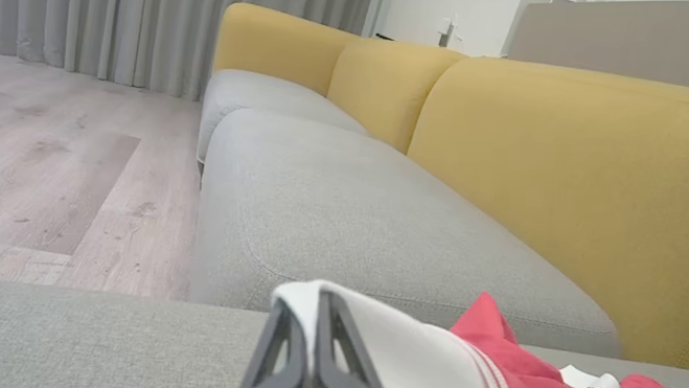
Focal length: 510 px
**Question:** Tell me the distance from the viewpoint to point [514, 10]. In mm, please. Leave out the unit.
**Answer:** 1893

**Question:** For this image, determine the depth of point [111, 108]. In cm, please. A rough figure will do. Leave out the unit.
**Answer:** 262

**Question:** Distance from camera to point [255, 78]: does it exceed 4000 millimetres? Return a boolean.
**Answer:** False

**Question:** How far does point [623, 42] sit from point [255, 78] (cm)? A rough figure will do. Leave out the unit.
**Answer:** 148

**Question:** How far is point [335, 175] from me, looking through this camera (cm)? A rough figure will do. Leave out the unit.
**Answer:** 93

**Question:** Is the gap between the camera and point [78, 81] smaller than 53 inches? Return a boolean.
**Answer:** False

